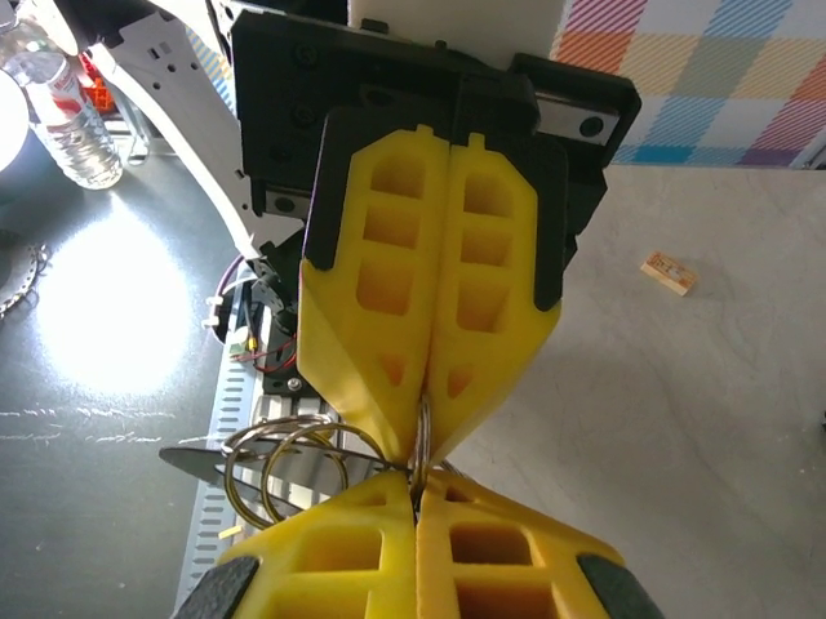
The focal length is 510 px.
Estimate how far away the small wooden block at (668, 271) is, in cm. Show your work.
True span: about 6.0 cm
Edge pixels: (648, 259), (691, 286)
Span in the image = sqrt((691 - 648)^2 + (286 - 259)^2) = 51 px
Distance = focal length * true span / span in the image = 510 * 6.0 / 51 = 60.0 cm
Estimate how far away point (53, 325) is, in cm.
56.3
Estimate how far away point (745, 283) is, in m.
0.637
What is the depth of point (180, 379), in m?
0.540
